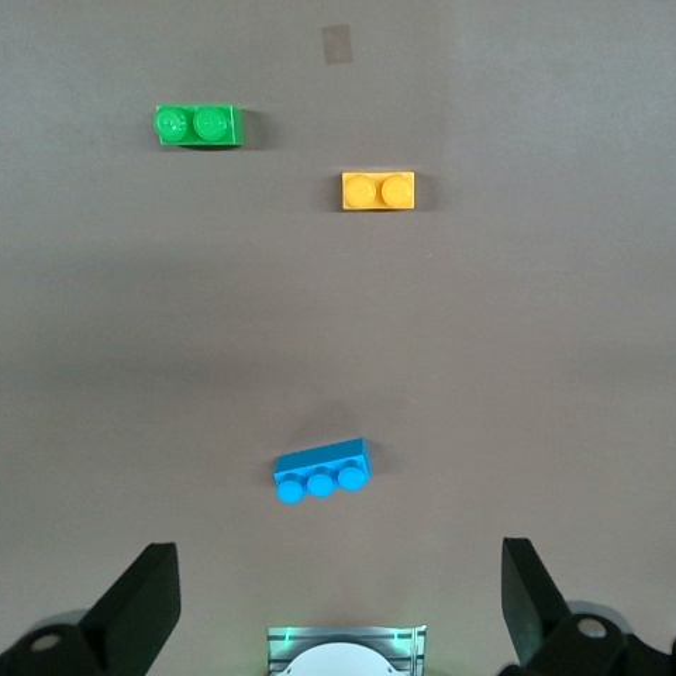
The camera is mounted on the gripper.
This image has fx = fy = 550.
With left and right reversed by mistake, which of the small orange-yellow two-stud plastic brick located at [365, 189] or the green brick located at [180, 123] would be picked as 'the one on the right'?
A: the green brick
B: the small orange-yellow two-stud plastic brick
A

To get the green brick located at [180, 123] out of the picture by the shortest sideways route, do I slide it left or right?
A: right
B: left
B

